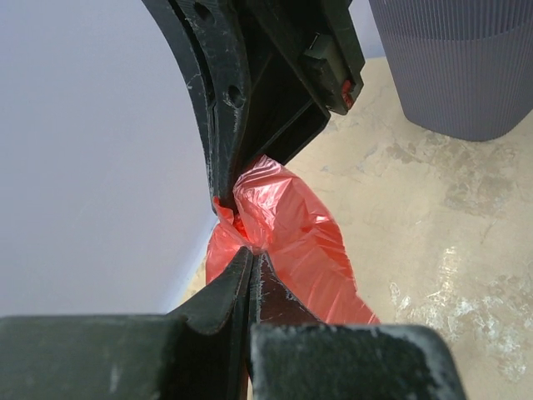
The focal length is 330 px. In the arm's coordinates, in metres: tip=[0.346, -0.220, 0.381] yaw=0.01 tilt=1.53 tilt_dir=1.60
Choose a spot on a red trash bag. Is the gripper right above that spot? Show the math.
Red trash bag: pixel (281, 220)
Going straight down, the gripper lands at: (401, 387)
Offset right in the image ≈ 0.013 m, after correcting for the viewing angle (in raw pixels, the point is left of the landing spot)
Offset up in the image ≈ 0.019 m
Image right, in the arm's axes = (cos(yaw), sin(yaw)) = (cos(0.01), sin(0.01)) = (1.000, 0.010)
Image up, in the arm's axes = (-sin(yaw), cos(yaw)) = (-0.010, 1.000)
Move = offset right × image right + offset up × image up = 0.013 × (1.000, 0.010) + 0.019 × (-0.010, 1.000) = (0.013, 0.019) m
Target = tip + move = (0.346, -0.220) + (0.013, 0.019) = (0.359, -0.201) m
Length of the move = √(0.013² + 0.019²) = 0.023 m
Lined up (within 0.02 m)? 0.023 ≥ 0.02, so no
